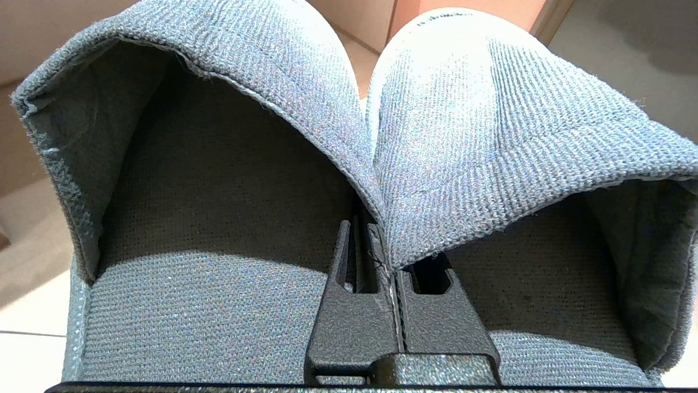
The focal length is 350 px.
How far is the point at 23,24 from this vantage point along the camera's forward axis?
92.7 centimetres

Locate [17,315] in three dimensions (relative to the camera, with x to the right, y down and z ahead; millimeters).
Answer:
(-624, 222, 646)

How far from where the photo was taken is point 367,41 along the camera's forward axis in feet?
4.273

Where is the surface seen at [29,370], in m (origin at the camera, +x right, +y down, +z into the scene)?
(-0.557, 0.301, 0.599)

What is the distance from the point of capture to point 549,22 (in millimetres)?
890

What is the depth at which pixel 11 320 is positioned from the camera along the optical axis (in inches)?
25.21

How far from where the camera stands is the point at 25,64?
3.224ft

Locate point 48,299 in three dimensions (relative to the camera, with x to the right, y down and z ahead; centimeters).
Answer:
(-58.8, 19.9, 67.0)

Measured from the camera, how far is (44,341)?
0.627 meters

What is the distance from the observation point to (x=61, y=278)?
27.40 inches

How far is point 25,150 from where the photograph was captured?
0.856 meters

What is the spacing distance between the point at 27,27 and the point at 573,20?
4.721 feet

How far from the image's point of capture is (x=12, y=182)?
805 mm
